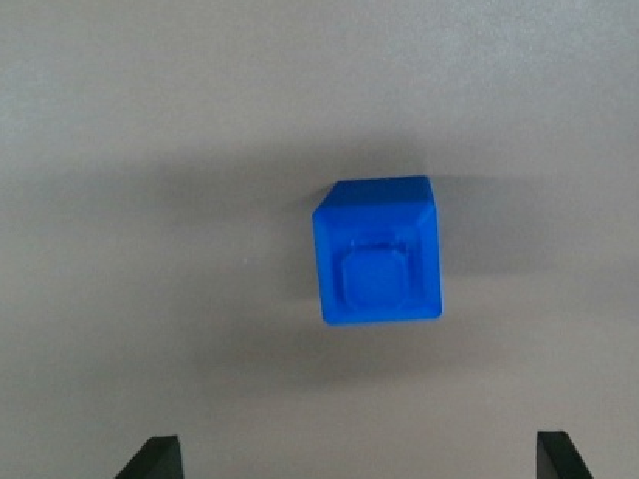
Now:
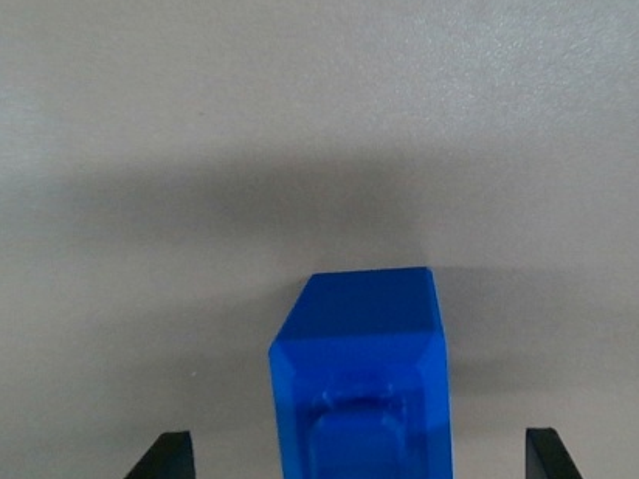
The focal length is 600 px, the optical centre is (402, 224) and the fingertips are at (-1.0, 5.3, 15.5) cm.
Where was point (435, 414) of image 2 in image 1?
[428, 258]
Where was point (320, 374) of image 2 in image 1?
[348, 230]
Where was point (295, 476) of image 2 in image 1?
[331, 301]
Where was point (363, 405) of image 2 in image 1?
[379, 247]
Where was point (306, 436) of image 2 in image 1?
[340, 267]
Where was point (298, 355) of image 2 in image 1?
[333, 218]
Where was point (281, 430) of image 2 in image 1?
[320, 270]
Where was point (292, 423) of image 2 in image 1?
[329, 264]
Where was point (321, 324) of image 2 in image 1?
[348, 200]
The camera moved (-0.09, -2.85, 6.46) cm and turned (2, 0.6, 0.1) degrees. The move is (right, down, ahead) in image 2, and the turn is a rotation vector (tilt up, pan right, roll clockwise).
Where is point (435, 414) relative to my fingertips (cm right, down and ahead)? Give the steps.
Match in image 1: (428, 258)
Lens distortion: small
Without the rotation = (428, 258) rotated by (-2, -0.6, -0.1) degrees = (422, 279)
Shift in y = 279 - 414 = -135 px
Pixels from centre = 279 - 224 = 55 px
Depth = (focal length * move down - pixels from centre * move ahead) / shift = (600 * (-2.85) - 55 * 6.46) / (-135) = (-1710 - 355.3) / (-135) = -2065.3 / (-135) = 15.3 cm
Right of the camera = (x - centre x) * depth / focal length = (435 - 402) * 15.3 / 600 = 0.8 cm
Down from the camera = (y - centre y) * depth / focal length = (414 - 224) * 15.3 / 600 = 4.8 cm
From the fingertips = (right, down, depth) - fingertips = (0.8, 4.8, 15.3) - (-1.0, 5.3, 15.5) = (1.8, -0.5, -0.2) cm
Between the fingers? yes
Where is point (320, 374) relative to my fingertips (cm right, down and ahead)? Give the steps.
Match in image 1: (348, 230)
Lens distortion: small
Without the rotation = (348, 230) rotated by (-2, -0.6, -0.1) degrees = (342, 251)
Shift in y = 251 - 374 = -123 px
Pixels from centre = 251 - 224 = 27 px
Depth = (focal length * move down - pixels from centre * move ahead) / shift = (600 * (-2.85) - 27 * 6.46) / (-123) = (-1710 - 174.42) / (-123) = -1884.42 / (-123) = 15.3 cm
Right of the camera = (x - centre x) * depth / focal length = (320 - 402) * 15.3 / 600 = -2.1 cm
Down from the camera = (y - centre y) * depth / focal length = (374 - 224) * 15.3 / 600 = 3.8 cm
From the fingertips = (right, down, depth) - fingertips = (-2.1, 3.8, 15.3) - (-1.0, 5.3, 15.5) = (-1.1, -1.5, -0.2) cm
Between the fingers? maybe
